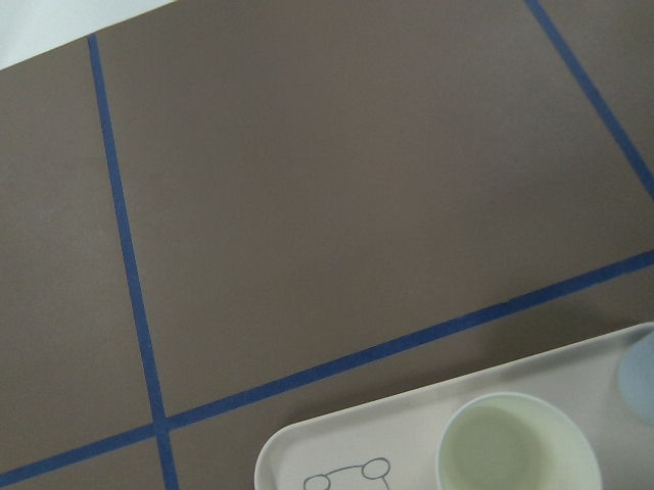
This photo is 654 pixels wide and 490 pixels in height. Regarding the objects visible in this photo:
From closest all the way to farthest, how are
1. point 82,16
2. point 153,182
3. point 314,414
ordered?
point 314,414, point 153,182, point 82,16

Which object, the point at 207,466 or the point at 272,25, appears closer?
the point at 207,466

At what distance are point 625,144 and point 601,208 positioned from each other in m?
0.057

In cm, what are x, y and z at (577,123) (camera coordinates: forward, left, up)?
(37.1, -19.6, 9.8)

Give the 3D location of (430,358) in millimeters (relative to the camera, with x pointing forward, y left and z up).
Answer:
(334, -73, -78)

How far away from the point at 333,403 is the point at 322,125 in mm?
227

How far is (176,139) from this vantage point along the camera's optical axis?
427 mm

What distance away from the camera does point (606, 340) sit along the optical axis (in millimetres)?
314

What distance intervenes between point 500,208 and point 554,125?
8.4 centimetres

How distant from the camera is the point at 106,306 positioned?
38.7 cm

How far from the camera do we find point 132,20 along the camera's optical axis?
1.577 feet

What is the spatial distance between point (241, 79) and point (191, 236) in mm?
155

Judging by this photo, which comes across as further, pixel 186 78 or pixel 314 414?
pixel 186 78

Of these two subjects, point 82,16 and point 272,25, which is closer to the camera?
point 272,25

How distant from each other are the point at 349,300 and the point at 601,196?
201 mm

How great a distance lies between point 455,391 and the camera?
12.65 inches

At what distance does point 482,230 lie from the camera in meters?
0.357

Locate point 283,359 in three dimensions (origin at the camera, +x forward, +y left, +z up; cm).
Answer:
(35.1, 3.2, -8.3)

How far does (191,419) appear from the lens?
13.70 inches

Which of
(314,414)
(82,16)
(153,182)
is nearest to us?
(314,414)

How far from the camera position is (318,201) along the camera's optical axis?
38.6cm

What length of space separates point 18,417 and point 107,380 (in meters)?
0.077

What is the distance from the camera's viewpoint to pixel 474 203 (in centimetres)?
36.4
